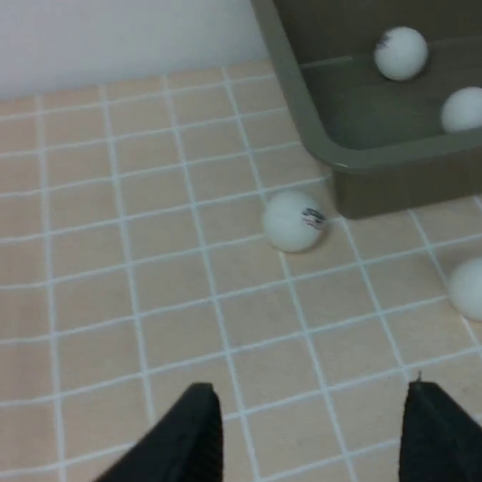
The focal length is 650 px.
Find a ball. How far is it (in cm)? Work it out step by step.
Position in the image: (401, 51)
Opposite edges: (374, 53), (427, 53)
Span in pixels = 427 - 374 = 53 px
Actual span ≈ 4.1 cm
Depth = focal length · actual span / span in pixels = 650 · 4.1 / 53 = 50.3 cm
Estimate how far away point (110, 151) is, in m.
0.466
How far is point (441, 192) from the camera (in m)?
0.429
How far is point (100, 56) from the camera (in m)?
0.501
